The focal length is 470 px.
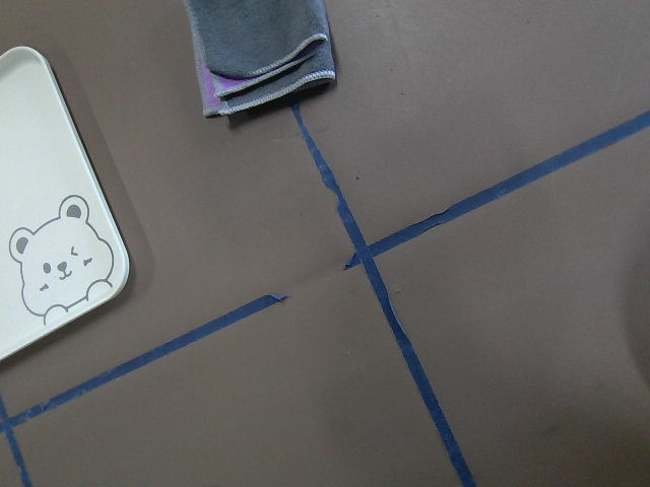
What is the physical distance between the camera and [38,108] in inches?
18.00

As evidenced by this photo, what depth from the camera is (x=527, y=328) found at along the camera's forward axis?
0.339 meters

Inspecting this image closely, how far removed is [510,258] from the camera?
0.343 meters

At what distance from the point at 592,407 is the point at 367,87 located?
0.288 meters

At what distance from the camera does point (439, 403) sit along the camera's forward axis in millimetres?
354

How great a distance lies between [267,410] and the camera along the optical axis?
389mm

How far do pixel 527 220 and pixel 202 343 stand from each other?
281 millimetres

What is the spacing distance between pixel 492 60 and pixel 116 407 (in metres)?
0.433

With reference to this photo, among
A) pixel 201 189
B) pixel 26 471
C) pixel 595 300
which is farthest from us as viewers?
pixel 26 471

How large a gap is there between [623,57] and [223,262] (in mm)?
339

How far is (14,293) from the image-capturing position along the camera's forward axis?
18.09 inches

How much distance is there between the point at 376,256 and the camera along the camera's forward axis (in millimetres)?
369

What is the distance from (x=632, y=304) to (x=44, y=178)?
1.679 ft

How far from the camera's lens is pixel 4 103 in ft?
1.537

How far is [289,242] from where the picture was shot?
38.8 cm

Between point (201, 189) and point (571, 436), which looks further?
point (201, 189)

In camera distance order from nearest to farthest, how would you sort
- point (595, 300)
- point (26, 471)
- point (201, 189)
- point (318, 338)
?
point (595, 300) → point (318, 338) → point (201, 189) → point (26, 471)

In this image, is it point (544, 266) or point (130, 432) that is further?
point (130, 432)

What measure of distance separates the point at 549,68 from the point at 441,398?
0.256 m

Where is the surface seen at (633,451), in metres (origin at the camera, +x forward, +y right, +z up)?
(0.320, 0.210, -0.144)

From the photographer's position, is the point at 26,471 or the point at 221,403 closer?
the point at 221,403

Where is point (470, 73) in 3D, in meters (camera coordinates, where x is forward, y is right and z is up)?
(0.354, 0.109, 0.127)

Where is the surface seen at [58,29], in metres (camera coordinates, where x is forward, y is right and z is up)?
(0.456, -0.261, 0.207)
